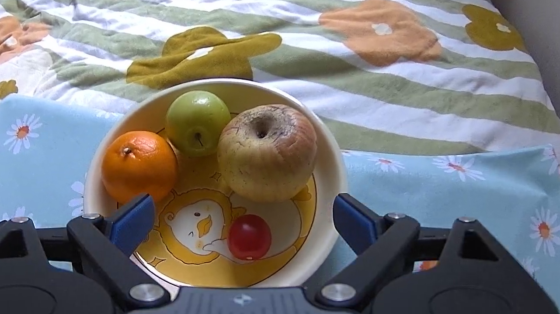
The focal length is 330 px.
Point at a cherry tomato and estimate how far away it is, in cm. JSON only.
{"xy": [250, 237], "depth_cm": 21.2}
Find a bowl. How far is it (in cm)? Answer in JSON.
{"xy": [329, 140], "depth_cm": 25.0}
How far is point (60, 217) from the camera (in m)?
0.25
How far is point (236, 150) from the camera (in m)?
0.22
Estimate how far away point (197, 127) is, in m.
0.25
